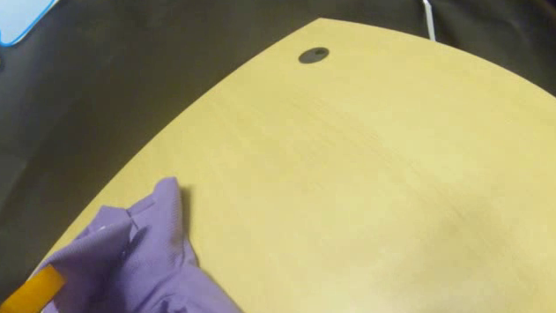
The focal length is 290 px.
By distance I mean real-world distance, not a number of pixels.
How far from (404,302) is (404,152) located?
150 millimetres

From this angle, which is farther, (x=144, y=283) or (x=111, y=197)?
(x=111, y=197)

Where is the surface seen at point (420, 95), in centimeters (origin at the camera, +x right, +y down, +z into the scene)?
(16.4, -8.8, 29.2)

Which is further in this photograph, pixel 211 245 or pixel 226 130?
pixel 226 130

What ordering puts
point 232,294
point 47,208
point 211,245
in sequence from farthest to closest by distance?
point 47,208
point 211,245
point 232,294

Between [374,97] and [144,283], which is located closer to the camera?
[144,283]

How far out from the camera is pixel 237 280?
23.6cm

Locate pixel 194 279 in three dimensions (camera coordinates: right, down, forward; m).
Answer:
(-0.078, 0.130, 0.236)

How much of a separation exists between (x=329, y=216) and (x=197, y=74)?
1.385 feet

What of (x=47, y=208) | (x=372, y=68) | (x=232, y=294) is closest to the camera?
(x=232, y=294)

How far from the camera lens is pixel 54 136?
425mm

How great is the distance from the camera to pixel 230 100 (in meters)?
0.481

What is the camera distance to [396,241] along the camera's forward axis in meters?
0.197

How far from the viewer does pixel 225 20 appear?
0.491 meters

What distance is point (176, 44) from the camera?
0.471m

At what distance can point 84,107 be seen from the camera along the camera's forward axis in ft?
1.425

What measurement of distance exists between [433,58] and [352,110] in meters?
0.164

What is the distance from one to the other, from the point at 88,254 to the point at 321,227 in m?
0.251

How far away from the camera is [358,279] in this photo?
19.0 cm

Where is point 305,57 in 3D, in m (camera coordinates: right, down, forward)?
(0.053, -0.196, 0.467)

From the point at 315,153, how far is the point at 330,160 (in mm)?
22

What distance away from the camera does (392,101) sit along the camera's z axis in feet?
1.000

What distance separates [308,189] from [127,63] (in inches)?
16.13
